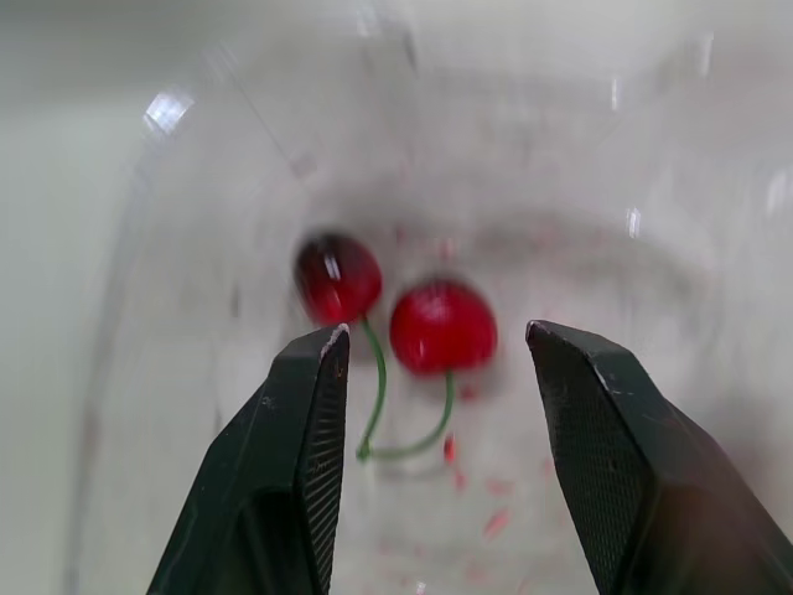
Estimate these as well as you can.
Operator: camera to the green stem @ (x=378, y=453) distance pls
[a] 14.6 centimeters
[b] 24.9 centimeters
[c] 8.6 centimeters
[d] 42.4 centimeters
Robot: a
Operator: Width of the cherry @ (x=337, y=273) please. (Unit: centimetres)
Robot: 2.5 centimeters
